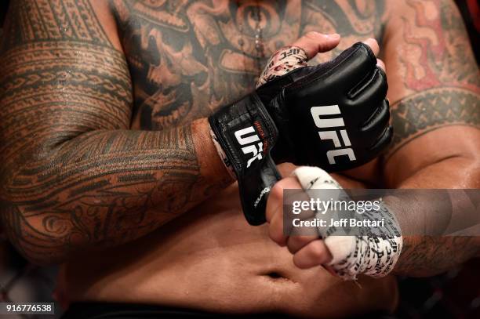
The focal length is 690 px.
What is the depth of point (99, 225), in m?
0.967
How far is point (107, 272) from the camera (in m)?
1.084
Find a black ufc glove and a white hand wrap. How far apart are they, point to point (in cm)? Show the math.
Black ufc glove: at (305, 124), depth ≈ 89.8 cm
White hand wrap: at (362, 245), depth ≈ 78.7 cm
Gap across the image ≈ 15.5 cm
Depth gap = 89.8 - 78.7 = 11.1 cm
Straight-line distance = √(gap across the image² + depth gap²) = √(15.5² + 11.1²) = 19.1 cm
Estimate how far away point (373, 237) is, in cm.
81.1
